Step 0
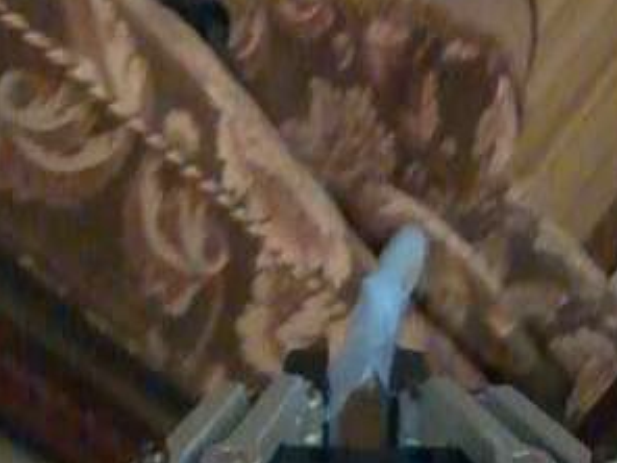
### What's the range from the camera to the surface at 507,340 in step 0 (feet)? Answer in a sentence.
In camera coordinates, the surface at 507,340 in step 0 has a depth of 4 ft.

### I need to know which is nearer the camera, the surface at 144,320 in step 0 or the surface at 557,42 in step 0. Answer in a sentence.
Looking at the surface at 144,320 in step 0 and the surface at 557,42 in step 0, what sits nearer the lens is the surface at 144,320 in step 0.

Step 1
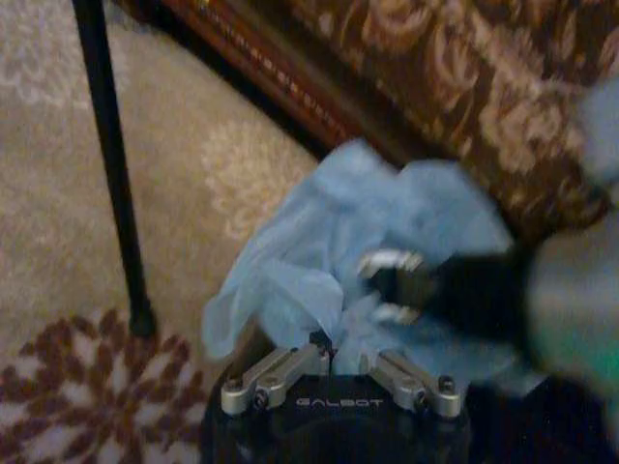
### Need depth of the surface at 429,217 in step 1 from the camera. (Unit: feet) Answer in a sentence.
From the lens, the surface at 429,217 in step 1 is about 1 ft away.

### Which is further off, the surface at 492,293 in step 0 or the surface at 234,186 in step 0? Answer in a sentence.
Comparing the surface at 234,186 in step 0 and the surface at 492,293 in step 0, the more distant object is the surface at 492,293 in step 0.

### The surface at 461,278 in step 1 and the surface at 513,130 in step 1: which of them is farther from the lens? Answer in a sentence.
Of the surface at 461,278 in step 1 and the surface at 513,130 in step 1, the more distant from the viewpoint is the surface at 513,130 in step 1.

